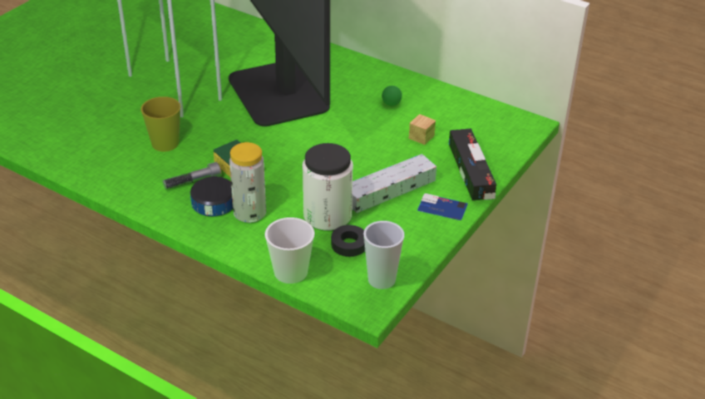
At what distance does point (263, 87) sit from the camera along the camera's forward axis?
2.19 meters

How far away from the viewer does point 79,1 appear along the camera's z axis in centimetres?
249.6

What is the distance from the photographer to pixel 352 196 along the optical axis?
1842 mm

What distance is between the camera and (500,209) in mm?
2352

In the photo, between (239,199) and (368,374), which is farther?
(368,374)

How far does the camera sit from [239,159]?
69.47 inches

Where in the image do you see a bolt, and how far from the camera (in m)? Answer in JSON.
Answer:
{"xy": [194, 175], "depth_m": 1.927}

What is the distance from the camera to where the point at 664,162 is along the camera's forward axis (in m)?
3.24

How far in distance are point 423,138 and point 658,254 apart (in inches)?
45.72

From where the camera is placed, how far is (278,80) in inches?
86.04

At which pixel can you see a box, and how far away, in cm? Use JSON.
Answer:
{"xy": [472, 165], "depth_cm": 194.4}

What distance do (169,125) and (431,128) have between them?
525 mm

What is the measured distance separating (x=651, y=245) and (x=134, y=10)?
1596 millimetres

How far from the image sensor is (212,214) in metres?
1.86

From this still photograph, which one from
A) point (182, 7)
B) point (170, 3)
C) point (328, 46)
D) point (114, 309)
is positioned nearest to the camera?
point (328, 46)

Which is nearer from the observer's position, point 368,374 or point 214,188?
point 214,188

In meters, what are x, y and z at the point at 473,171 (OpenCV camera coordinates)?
(0.232, -0.053, 1.927)

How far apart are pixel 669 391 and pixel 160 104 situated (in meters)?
1.44

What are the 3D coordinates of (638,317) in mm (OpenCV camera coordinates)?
(770, 316, 2704)
